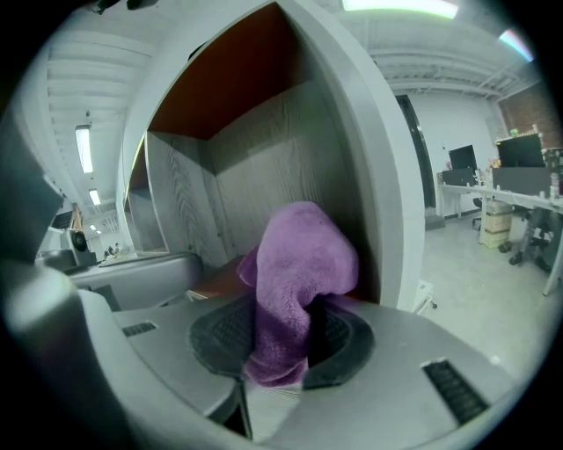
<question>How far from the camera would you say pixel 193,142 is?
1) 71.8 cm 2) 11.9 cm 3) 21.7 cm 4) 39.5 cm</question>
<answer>3) 21.7 cm</answer>
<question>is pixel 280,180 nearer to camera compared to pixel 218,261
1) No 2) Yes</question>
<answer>2) Yes</answer>
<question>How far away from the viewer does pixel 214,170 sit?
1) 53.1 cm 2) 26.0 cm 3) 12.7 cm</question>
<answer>2) 26.0 cm</answer>
